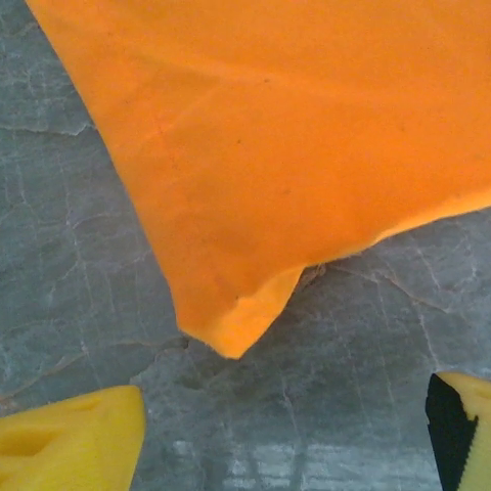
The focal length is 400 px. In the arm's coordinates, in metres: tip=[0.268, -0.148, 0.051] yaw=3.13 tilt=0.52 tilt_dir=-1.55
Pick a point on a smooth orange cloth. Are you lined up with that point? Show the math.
Smooth orange cloth: pixel (229, 91)
Spot straight below the gripper: (286, 358)
Error right in the picture ≈ -0.017 m
Error up in the picture ≈ 0.089 m
Picture right, in the arm's axes = (cos(yaw), sin(yaw)) = (cos(3.13), sin(3.13)) = (-1.000, 0.012)
Picture up, in the arm's axes = (-sin(yaw), cos(yaw)) = (-0.012, -1.000)
Move = error right * picture right + error up * picture up = -0.017 * (-1.000, 0.012) + 0.089 * (-0.012, -1.000) = (0.016, -0.089) m
New position = tip + move = (0.268, -0.148) + (0.016, -0.089) = (0.284, -0.237) m
Distance to move = sqrt(0.016^2 + (-0.089)^2) = 0.090 m
Lined up (within 0.02 m)? 0.090 >= 0.02, so no
